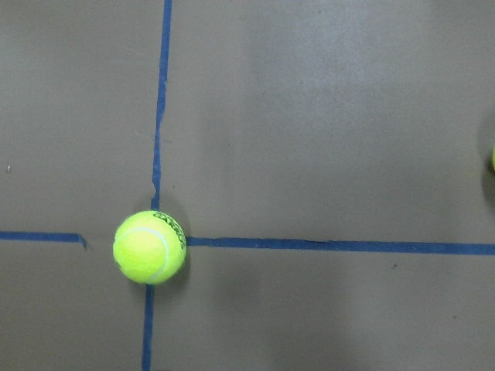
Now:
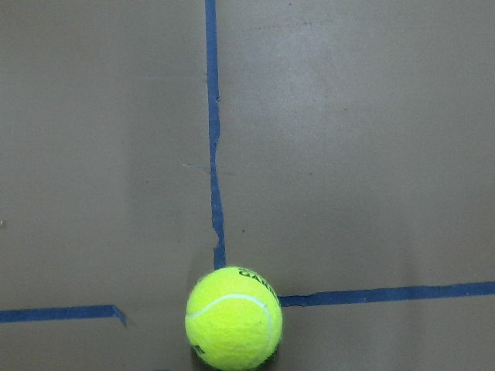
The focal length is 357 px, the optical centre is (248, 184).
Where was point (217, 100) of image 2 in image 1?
[165, 82]
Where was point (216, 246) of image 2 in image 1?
[154, 196]
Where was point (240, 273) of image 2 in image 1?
[154, 215]
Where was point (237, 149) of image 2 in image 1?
[176, 122]
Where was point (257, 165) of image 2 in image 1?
[190, 136]
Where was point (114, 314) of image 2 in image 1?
[79, 240]
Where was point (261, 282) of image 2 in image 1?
[168, 223]
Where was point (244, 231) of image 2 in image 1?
[174, 187]
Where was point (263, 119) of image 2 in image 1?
[198, 99]
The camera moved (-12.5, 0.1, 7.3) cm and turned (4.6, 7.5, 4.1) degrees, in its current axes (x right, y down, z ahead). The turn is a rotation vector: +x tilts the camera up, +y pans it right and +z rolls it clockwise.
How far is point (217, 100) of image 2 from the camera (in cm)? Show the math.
Same point in image 1: (165, 82)
Lens distortion: small
Corrected for the turn = (165, 82) rotated by (-4.6, -7.5, -4.1) degrees = (110, 117)
Parallax in x = 110 - 217 = -107 px
Pixels from centre = 110 - 248 = -138 px
Depth = (focal length * move right - pixels from centre * move ahead) / parallax = (357 * (-12.5) - (-138) * 7.3) / (-107) = (-4462.5 - (-1007.4)) / (-107) = -3455.1 / (-107) = 32.3 cm
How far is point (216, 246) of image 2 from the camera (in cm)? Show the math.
Same point in image 1: (154, 196)
Lens distortion: small
Corrected for the turn = (154, 196) rotated by (-4.6, -7.5, -4.1) degrees = (103, 235)
Parallax in x = 103 - 216 = -113 px
Pixels from centre = 103 - 248 = -145 px
Depth = (focal length * move right - pixels from centre * move ahead) / parallax = (357 * (-12.5) - (-145) * 7.3) / (-113) = (-4462.5 - (-1058.5)) / (-113) = -3404 / (-113) = 30.1 cm
